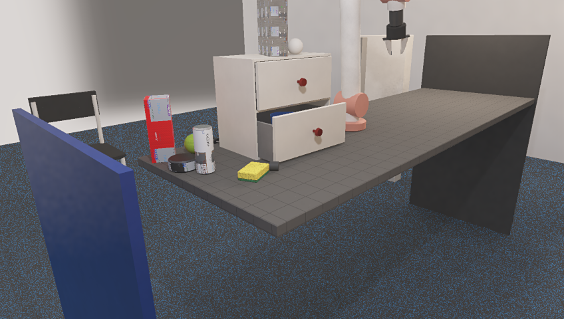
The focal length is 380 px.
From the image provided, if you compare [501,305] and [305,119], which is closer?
[305,119]

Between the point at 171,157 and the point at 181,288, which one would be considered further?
the point at 181,288

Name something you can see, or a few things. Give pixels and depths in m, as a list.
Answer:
- box (159,127): 1.129 m
- bulb (294,46): 1.207 m
- can (182,163): 1.060 m
- sponge (253,172): 0.995 m

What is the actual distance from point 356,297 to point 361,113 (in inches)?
36.48

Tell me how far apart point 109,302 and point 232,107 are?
67.5cm

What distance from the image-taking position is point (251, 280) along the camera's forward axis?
77.71 inches

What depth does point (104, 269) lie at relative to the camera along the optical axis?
68.1 centimetres

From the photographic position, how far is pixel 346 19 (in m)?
1.346

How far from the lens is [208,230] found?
247.0cm

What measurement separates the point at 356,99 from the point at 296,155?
0.415 m

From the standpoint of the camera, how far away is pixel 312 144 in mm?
1201

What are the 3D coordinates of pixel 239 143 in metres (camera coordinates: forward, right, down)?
(1.218, -0.139, -0.051)

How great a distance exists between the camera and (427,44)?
2.425 metres

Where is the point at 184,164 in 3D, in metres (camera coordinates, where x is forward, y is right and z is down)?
(1.062, -0.276, 0.014)

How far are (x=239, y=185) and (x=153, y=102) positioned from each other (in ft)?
1.233

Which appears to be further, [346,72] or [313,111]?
[346,72]

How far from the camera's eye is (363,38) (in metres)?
2.680

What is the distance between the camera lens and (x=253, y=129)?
3.743ft
